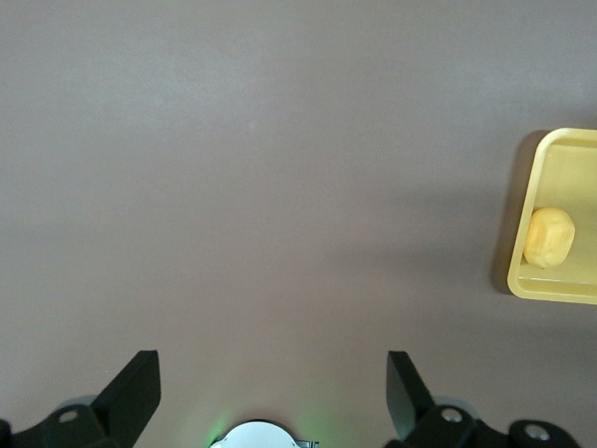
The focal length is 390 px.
Give me the depth of the surface at (573, 171).

approx. 58.0 centimeters

At which pixel can you see the tray, and how far away, in centimeters? It may not be in the frame, in which case answer "null".

(564, 288), 60.9 centimeters

